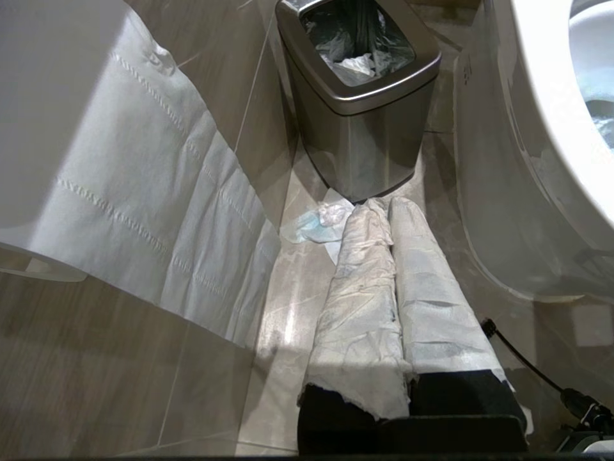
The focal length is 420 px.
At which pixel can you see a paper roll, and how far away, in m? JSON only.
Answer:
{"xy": [32, 127], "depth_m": 0.143}

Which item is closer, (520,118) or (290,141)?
(520,118)

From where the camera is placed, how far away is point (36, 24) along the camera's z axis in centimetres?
15.0

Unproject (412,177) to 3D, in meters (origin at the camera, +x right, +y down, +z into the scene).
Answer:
(0.213, -0.105, 0.812)

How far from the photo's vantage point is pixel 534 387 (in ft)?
2.085

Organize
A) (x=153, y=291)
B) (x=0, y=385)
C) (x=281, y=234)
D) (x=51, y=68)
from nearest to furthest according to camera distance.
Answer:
(x=51, y=68) < (x=153, y=291) < (x=0, y=385) < (x=281, y=234)

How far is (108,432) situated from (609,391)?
0.715 metres

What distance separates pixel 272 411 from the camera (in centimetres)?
66.2

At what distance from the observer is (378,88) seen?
0.523m

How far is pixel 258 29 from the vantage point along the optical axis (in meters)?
0.570

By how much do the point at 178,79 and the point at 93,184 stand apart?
68 millimetres

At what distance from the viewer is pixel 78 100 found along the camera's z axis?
0.152 metres

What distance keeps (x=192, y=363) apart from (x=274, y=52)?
0.465m

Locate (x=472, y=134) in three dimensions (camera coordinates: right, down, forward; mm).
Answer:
(290, -169, 699)

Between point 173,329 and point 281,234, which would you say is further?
point 281,234

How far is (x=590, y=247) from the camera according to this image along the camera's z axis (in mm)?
348

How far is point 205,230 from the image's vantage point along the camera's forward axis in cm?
24.3

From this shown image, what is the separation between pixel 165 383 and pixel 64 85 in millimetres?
341
